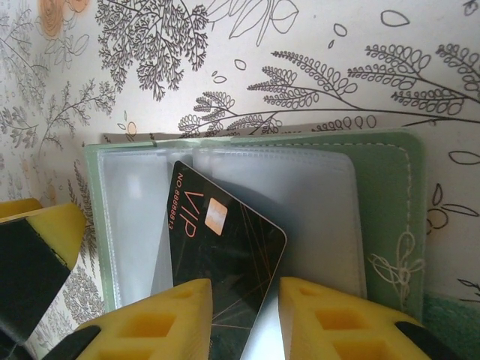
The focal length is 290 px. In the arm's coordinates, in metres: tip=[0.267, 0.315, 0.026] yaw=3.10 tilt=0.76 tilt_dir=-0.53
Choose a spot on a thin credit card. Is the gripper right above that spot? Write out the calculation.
Thin credit card: at (222, 243)
Going straight down, the gripper lands at: (253, 286)
Gap right in the picture ≈ -0.012 m
Gap up in the picture ≈ 0.011 m
Picture right, in the arm's axes = (cos(yaw), sin(yaw)) = (cos(3.10), sin(3.10)) = (-0.999, 0.042)
Picture up, in the arm's axes = (-sin(yaw), cos(yaw)) = (-0.042, -0.999)
Move = gap right × picture right + gap up × picture up = -0.012 × (-0.999, 0.042) + 0.011 × (-0.042, -0.999) = (0.012, -0.011) m
New position = tip + move = (0.267, 0.315) + (0.012, -0.011) = (0.279, 0.304) m
Length of the move = √(0.012² + (-0.011)²) = 0.016 m
Lined up (within 0.02 m)? 0.016 < 0.02, so yes
